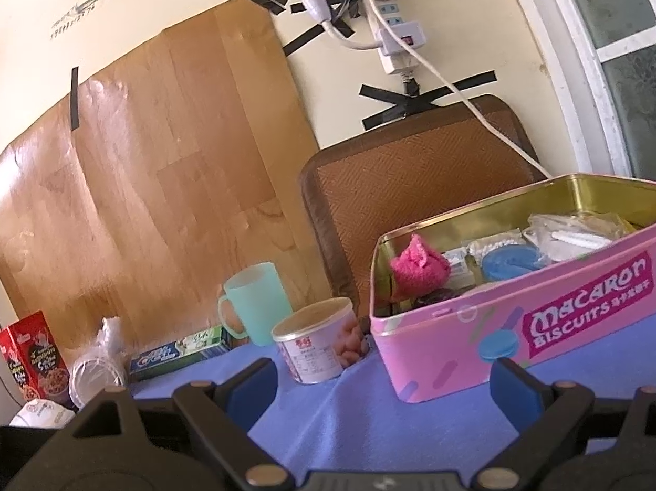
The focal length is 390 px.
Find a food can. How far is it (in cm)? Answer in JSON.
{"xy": [321, 340], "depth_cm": 34.0}
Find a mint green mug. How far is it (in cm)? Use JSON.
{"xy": [257, 295], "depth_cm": 50.5}
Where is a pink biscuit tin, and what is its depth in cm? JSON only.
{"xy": [440, 349], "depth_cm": 25.1}
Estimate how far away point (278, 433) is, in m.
0.28
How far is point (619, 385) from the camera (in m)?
0.20
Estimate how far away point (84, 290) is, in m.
0.58
